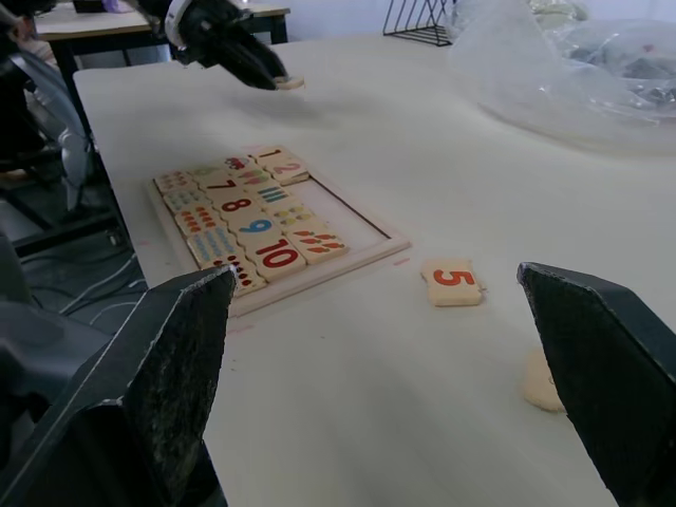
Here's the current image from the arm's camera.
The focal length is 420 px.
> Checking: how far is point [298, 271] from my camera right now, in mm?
approximately 239 mm
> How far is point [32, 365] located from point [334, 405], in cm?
approximately 33 cm
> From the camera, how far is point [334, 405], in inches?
approximately 7 in
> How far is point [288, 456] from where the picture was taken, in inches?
approximately 6 in
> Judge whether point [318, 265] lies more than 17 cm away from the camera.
yes
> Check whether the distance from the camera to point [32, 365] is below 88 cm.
yes
